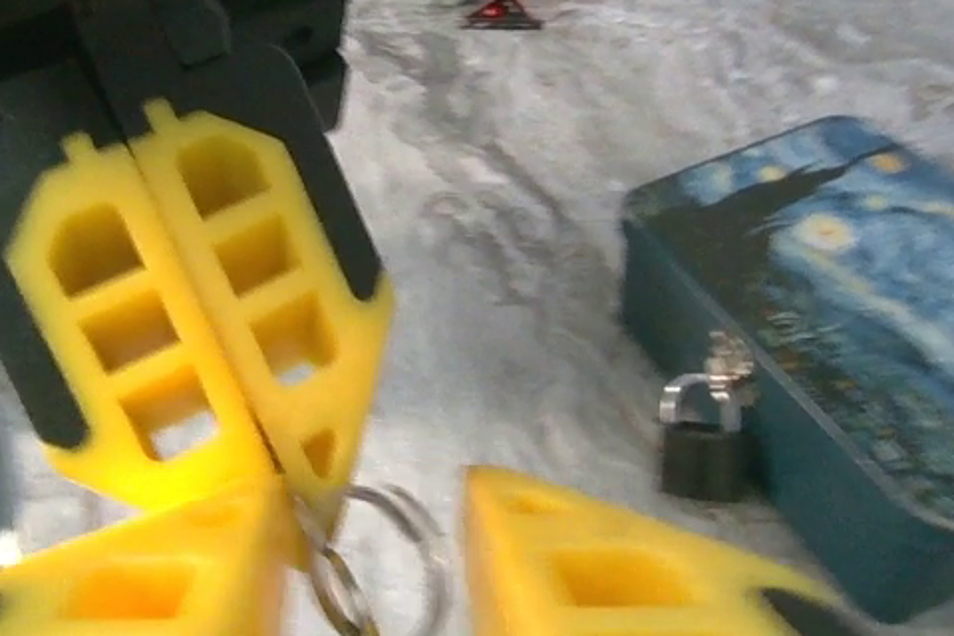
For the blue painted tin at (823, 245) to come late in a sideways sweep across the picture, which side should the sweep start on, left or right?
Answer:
left
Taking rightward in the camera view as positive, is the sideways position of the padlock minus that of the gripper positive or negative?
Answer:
positive
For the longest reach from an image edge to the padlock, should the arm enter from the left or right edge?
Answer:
left
